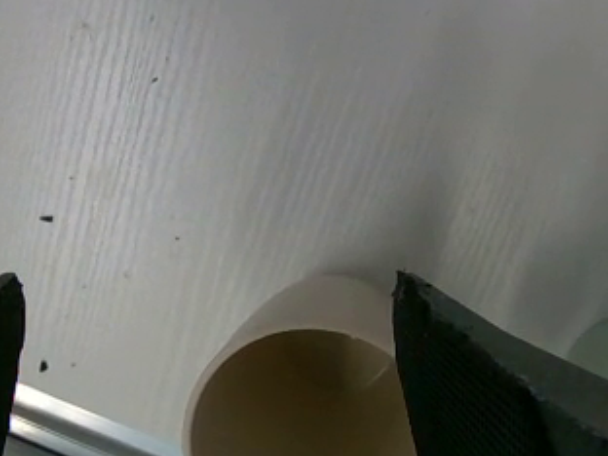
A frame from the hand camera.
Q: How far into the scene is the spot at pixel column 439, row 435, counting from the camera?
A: 0.123 m
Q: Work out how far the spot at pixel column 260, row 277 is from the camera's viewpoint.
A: 0.323 m
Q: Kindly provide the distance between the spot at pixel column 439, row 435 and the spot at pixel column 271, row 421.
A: 0.162 m
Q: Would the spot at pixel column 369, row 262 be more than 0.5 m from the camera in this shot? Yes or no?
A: No
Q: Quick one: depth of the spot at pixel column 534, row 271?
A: 0.310 m
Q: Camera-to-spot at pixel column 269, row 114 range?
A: 0.309 m
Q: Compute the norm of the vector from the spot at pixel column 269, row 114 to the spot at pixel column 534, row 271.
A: 0.121 m
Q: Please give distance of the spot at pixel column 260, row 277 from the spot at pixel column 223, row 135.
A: 0.062 m
